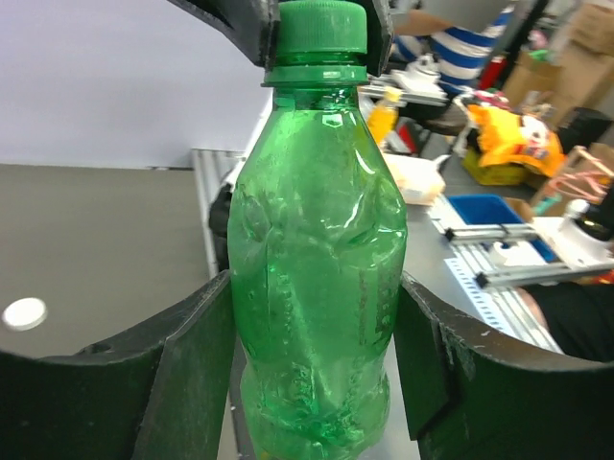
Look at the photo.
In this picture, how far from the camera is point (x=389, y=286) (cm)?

11.8 cm from the camera.

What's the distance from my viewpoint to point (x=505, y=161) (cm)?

250.8 cm.

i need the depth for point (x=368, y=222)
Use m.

About 0.110 m from the camera.

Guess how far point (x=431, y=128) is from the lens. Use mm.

Point (x=431, y=128) sits about 1579 mm away.

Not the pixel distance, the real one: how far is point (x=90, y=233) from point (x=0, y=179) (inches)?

Straight line: 7.4 in.

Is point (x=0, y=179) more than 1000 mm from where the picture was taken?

No

